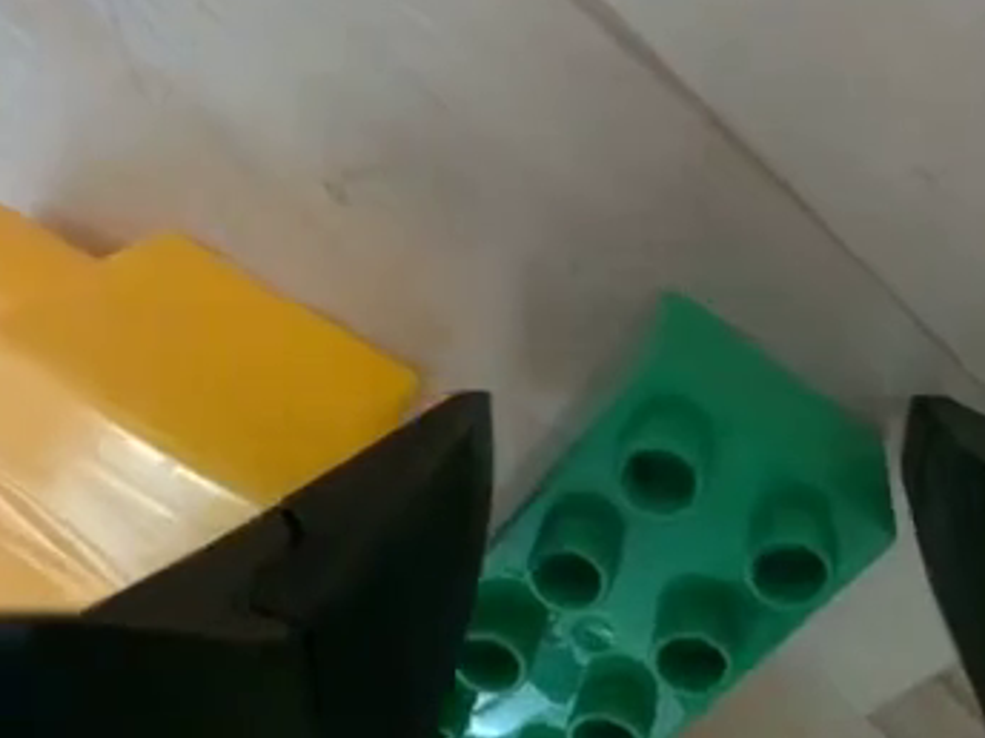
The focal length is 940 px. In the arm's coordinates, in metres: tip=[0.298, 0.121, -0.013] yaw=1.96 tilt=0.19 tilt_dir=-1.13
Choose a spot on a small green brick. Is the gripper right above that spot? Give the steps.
Small green brick: pixel (674, 559)
Spot straight below the gripper: (707, 429)
Gap right in the picture ~ -0.001 m
Gap up in the picture ~ -0.006 m
Picture right, in the arm's axes = (cos(yaw), sin(yaw)) = (cos(1.96), sin(1.96)) = (-0.379, 0.925)
Picture up, in the arm's axes = (-sin(yaw), cos(yaw)) = (-0.925, -0.379)
Move = gap right * picture right + gap up * picture up = -0.001 * (-0.379, 0.925) + (-0.006) * (-0.925, -0.379) = (0.006, 0.001) m
Target = tip + move = (0.298, 0.121) + (0.006, 0.001) = (0.304, 0.122) m
Distance to move = sqrt(0.006**2 + 0.001**2) = 0.006 m
Lined up (within 0.02 m)? 0.006 < 0.02, so yes
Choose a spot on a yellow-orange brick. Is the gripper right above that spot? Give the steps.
Yellow-orange brick: pixel (101, 413)
Spot straight below the gripper: (707, 429)
Gap right in the picture ~ -0.053 m
Gap up in the picture ~ 0.014 m
Picture right, in the arm's axes = (cos(yaw), sin(yaw)) = (cos(1.96), sin(1.96)) = (-0.379, 0.925)
Picture up, in the arm's axes = (-sin(yaw), cos(yaw)) = (-0.925, -0.379)
Move = gap right * picture right + gap up * picture up = -0.053 * (-0.379, 0.925) + 0.014 * (-0.925, -0.379) = (0.007, -0.054) m
Target = tip + move = (0.298, 0.121) + (0.007, -0.054) = (0.305, 0.067) m
Distance to move = sqrt(0.007**2 + (-0.054)**2) = 0.054 m
Lined up (within 0.02 m)? 0.054 >= 0.02, so no
